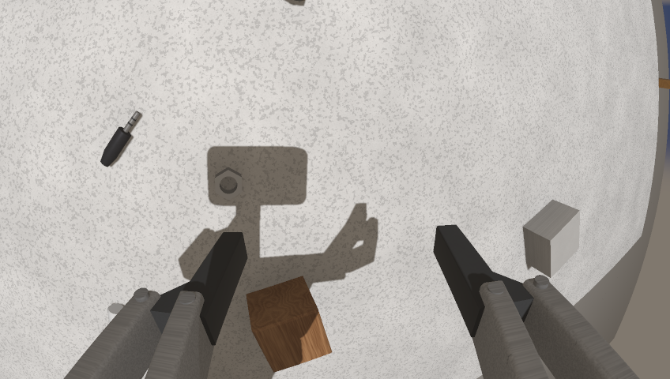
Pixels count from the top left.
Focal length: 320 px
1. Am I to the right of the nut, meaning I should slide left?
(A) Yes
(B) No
(A) Yes
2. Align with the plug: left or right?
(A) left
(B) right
(A) left
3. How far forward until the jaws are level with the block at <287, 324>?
0.04 metres
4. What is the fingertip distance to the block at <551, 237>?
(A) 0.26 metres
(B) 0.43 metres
(A) 0.26 metres
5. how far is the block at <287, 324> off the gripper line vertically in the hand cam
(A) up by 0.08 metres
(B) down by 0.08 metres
(B) down by 0.08 metres
